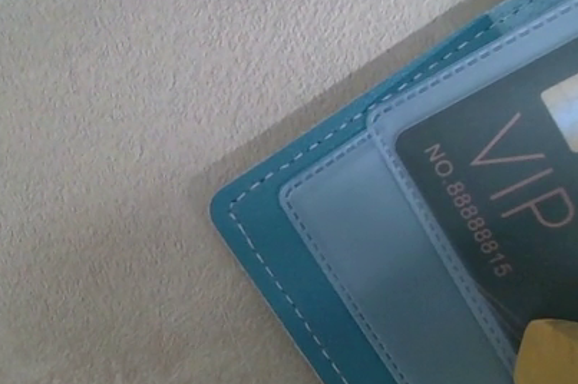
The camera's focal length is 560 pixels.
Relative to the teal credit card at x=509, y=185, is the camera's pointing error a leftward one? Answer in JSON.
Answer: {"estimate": "yes"}
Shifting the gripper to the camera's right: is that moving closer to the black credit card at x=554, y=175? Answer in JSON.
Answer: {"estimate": "yes"}
